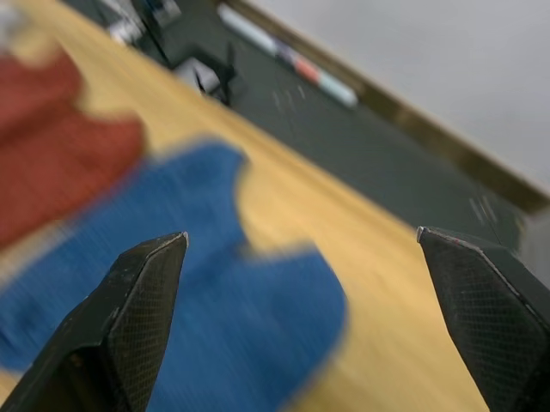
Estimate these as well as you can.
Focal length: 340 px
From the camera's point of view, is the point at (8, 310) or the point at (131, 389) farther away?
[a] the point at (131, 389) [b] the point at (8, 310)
[b]
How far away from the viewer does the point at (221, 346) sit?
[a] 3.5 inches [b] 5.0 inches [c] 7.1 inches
[c]
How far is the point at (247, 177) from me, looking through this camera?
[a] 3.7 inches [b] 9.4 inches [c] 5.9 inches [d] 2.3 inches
[b]
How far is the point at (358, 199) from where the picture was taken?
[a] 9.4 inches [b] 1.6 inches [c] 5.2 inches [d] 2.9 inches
[a]
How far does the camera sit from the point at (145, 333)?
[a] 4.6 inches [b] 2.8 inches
[b]
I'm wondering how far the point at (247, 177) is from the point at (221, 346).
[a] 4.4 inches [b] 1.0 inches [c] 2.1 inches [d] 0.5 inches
[a]
